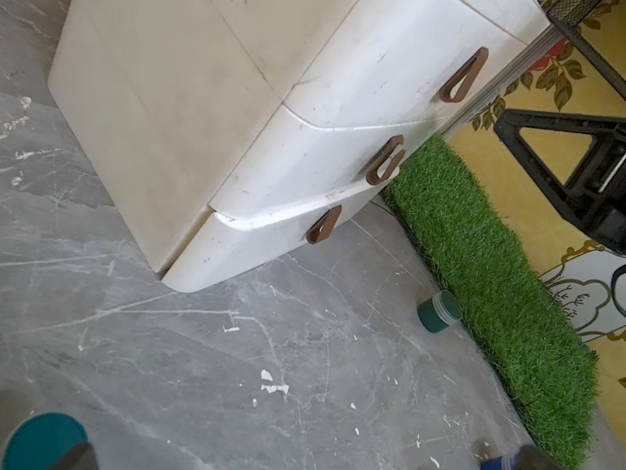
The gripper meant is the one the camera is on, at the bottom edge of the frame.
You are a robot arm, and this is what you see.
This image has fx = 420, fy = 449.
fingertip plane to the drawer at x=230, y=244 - 16 cm
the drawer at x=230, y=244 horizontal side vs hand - Left
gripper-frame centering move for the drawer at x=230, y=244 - 4 cm to the left / 4 cm down
